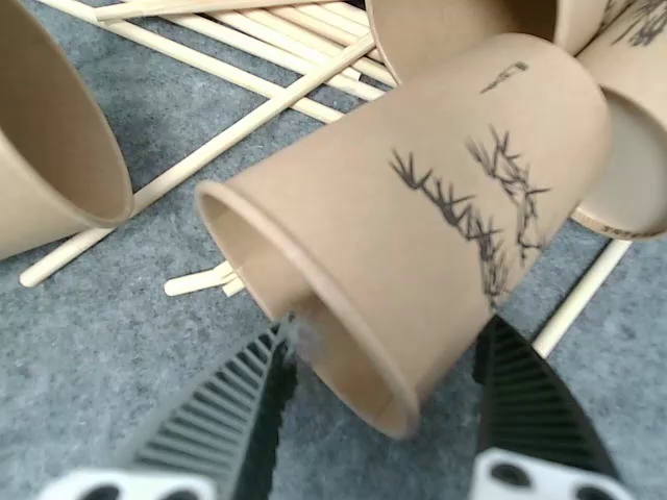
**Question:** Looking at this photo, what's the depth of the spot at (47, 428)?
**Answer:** Depth: 14.6 cm.

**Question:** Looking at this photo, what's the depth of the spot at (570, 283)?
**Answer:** Depth: 17.0 cm.

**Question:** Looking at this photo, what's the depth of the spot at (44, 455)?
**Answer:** Depth: 14.4 cm.

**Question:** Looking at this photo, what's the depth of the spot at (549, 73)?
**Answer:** Depth: 11.5 cm.

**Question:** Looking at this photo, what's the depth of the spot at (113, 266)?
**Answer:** Depth: 16.0 cm.

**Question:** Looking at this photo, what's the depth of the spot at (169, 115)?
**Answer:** Depth: 17.6 cm.

